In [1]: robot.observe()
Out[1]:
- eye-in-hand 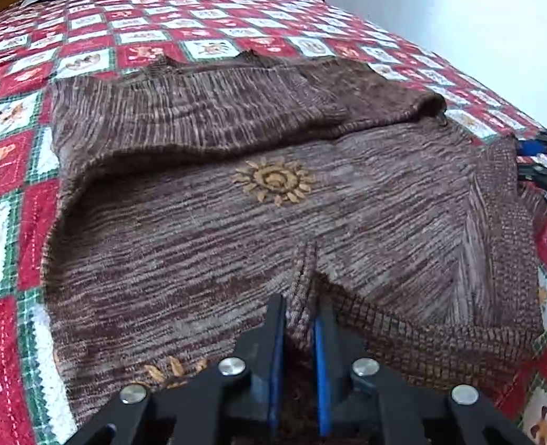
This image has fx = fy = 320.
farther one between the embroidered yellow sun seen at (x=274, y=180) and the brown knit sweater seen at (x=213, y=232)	the embroidered yellow sun
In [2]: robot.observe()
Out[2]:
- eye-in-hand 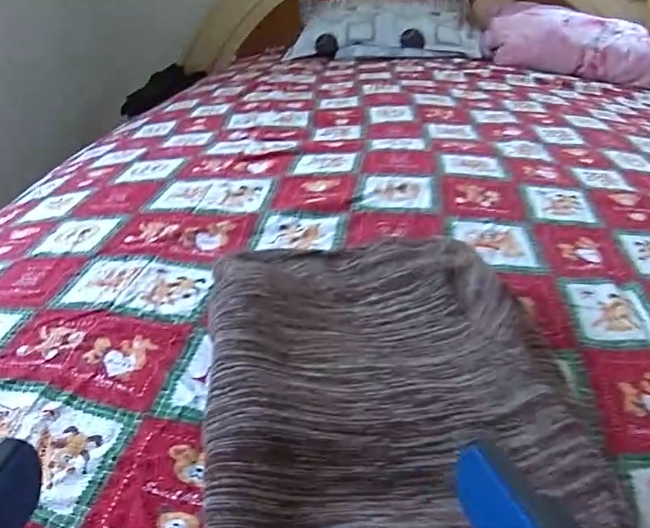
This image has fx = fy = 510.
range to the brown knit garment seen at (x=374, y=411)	24.8 cm
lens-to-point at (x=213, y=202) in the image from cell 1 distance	20.1 cm
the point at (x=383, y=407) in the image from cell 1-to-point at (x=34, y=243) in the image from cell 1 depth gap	10.0 cm
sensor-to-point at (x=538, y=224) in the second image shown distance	48.7 cm
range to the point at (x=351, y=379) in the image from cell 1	7.2 cm
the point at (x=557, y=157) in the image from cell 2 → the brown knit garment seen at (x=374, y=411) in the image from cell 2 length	57.7 cm
